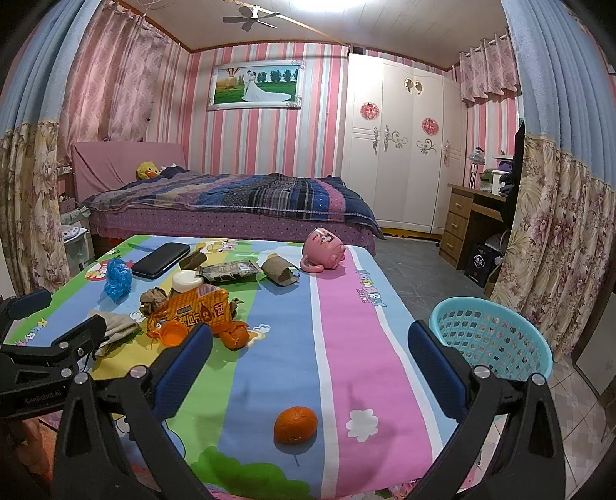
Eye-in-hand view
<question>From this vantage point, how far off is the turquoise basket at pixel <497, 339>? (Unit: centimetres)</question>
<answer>34.8 centimetres</answer>
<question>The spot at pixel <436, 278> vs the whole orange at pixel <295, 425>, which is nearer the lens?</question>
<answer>the whole orange at pixel <295, 425></answer>
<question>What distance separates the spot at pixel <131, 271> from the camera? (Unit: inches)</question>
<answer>15.8 inches</answer>
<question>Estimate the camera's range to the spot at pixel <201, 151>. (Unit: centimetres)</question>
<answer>294.5 centimetres</answer>
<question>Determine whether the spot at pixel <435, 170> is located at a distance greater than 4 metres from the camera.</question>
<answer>no</answer>
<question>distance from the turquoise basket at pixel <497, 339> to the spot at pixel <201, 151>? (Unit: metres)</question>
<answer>3.620 metres</answer>
